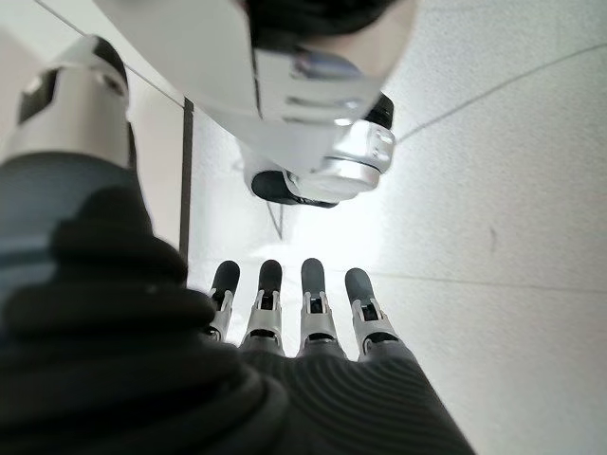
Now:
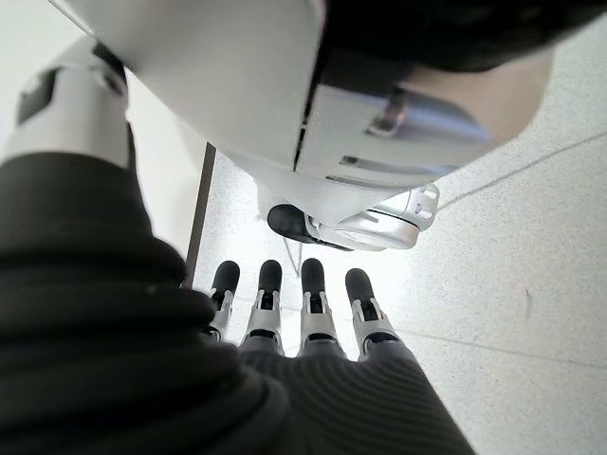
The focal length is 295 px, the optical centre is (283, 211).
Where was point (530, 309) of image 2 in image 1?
[495, 244]
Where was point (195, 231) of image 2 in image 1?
[183, 204]
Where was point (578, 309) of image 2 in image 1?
[537, 240]
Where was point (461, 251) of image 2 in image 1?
[432, 199]
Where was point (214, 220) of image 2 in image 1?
[200, 192]
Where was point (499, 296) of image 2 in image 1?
[467, 235]
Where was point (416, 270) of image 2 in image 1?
[393, 220]
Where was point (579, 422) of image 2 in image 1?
[543, 338]
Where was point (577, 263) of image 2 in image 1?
[535, 199]
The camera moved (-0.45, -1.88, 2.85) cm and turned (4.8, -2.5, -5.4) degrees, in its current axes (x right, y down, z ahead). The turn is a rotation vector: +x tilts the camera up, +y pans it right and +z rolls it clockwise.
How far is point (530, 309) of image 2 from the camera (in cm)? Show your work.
Same point in image 1: (495, 244)
Lens distortion: too large to triangulate
Estimated depth ≈ 52.8 cm
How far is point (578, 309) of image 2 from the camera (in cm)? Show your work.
Same point in image 1: (537, 240)
Lens distortion: too large to triangulate
Estimated depth ≈ 52.4 cm
